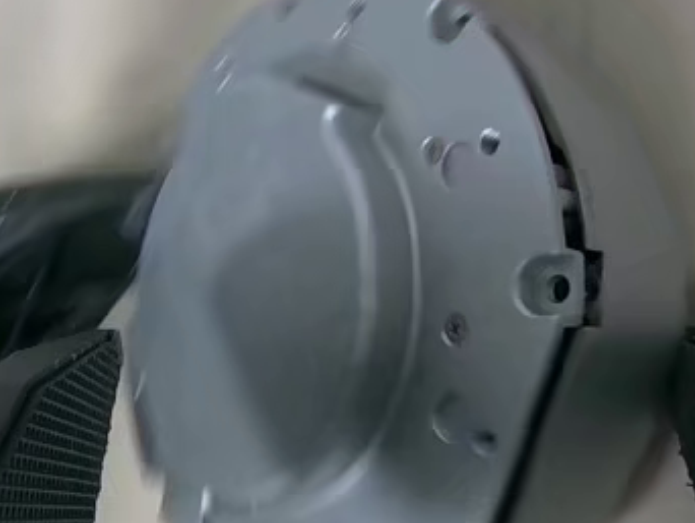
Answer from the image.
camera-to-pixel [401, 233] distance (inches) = 4
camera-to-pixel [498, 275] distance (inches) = 3
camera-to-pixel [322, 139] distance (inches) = 4
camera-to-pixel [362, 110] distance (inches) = 4
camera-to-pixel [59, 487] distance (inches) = 3
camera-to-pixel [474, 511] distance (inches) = 3
